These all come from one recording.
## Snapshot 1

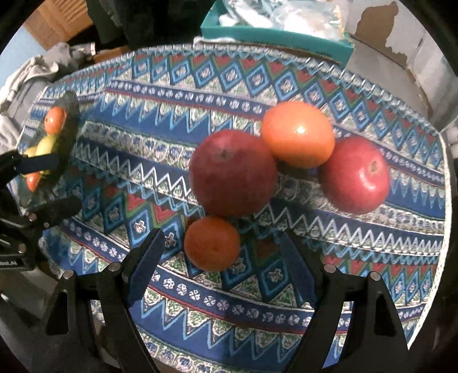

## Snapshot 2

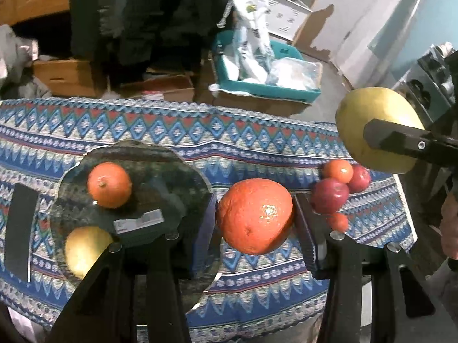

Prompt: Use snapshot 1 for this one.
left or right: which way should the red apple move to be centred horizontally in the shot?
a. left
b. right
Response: a

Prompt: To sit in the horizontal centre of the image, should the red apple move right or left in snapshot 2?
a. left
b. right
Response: a

